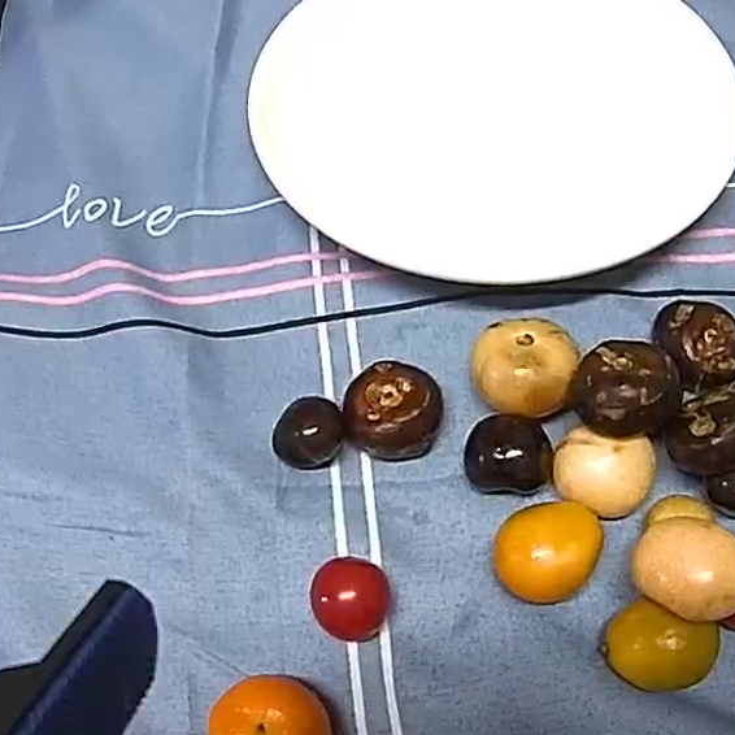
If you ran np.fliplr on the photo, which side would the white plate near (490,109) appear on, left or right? Left
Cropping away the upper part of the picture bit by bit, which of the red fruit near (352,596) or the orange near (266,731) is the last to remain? The orange
